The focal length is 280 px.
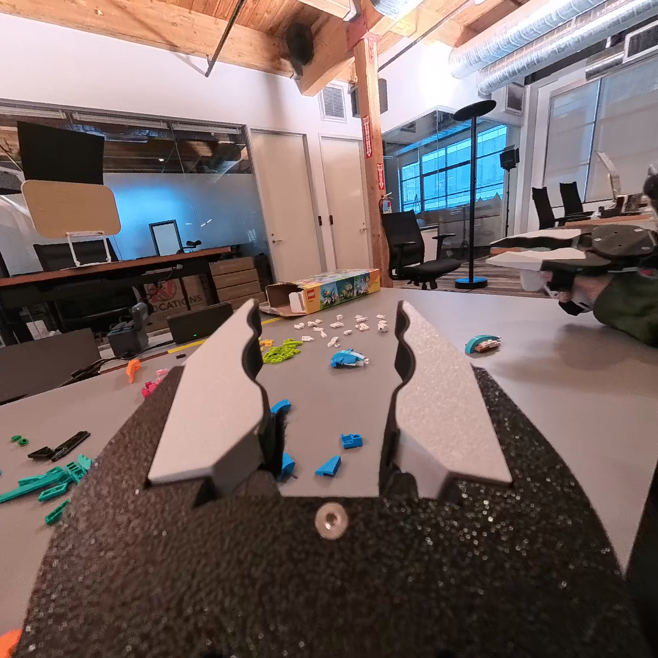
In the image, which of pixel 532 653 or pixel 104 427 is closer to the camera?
pixel 532 653

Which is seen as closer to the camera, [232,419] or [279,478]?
[232,419]

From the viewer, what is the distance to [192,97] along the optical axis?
10.878 ft

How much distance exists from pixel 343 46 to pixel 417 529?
4721 millimetres

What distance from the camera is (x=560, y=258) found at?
32.9 cm

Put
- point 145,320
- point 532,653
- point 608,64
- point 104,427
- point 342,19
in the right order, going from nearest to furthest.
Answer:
point 532,653 < point 104,427 < point 145,320 < point 342,19 < point 608,64

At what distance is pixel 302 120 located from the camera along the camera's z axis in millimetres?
4173

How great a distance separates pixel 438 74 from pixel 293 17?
210.6cm

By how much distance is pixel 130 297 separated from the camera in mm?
2247

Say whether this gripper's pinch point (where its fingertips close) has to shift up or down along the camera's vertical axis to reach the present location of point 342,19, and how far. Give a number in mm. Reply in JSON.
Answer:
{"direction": "up", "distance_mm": 3579}

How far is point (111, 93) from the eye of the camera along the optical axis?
113.63 inches

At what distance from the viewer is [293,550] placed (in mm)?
46

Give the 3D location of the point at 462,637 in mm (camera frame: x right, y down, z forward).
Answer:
(18, 42, 38)

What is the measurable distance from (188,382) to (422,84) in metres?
5.607

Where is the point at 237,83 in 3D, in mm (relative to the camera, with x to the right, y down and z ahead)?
(-1183, -3170, 3563)

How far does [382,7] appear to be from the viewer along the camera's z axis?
231.1 cm

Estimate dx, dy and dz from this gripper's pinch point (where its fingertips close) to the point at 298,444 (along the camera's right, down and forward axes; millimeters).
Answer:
(-26, 114, 84)

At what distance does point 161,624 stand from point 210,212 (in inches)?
172.48

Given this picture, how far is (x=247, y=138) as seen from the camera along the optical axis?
372.5cm

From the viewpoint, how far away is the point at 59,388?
0.429m

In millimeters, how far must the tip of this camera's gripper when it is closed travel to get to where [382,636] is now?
128

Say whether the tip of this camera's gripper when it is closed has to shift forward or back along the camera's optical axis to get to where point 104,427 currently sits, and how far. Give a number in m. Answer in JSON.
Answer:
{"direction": "forward", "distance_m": 0.153}

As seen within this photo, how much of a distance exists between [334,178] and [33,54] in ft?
11.682

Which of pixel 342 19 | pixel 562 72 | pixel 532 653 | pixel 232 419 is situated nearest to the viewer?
pixel 532 653

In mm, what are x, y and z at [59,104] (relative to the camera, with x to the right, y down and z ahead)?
(-2619, -2182, 2686)

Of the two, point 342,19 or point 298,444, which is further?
point 342,19

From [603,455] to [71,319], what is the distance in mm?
2561
